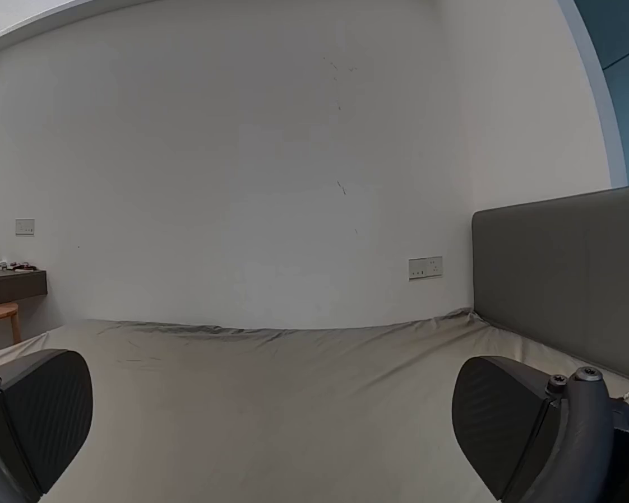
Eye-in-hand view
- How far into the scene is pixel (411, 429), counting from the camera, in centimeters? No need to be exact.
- Roughly 65 cm
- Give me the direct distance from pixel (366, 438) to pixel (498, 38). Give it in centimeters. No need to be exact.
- Roughly 152 cm
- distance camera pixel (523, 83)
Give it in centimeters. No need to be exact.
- Roughly 97 cm
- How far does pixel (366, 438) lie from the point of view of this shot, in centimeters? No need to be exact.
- Roughly 63 cm
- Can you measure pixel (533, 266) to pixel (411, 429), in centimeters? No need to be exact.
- Roughly 74 cm
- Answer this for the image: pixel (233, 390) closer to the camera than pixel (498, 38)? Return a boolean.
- True
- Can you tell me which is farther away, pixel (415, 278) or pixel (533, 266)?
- Pixel (415, 278)
